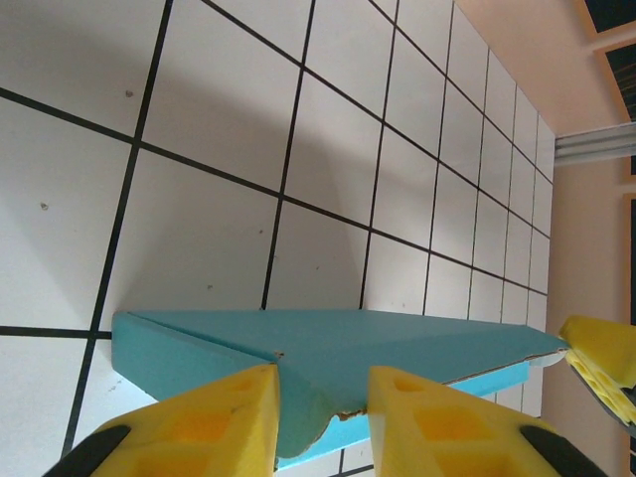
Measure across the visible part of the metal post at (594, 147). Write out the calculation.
Real size ≈ 5.3 cm
Opposite edges: (592, 130), (597, 160)
Size in the image = √((597 − 592)² + (160 − 130)²) = 30 px
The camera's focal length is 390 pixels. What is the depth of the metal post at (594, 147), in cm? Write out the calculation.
Distance from the camera = focal length × real size / size in the image = 390 × 5.3 / 30 = 68.9 cm
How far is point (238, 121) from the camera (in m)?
0.251
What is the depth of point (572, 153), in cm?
71.7
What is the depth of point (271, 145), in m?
0.269
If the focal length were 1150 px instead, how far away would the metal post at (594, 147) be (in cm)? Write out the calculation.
Distance from the camera = focal length × real size / size in the image = 1150 × 5.3 / 30 = 203.2 cm
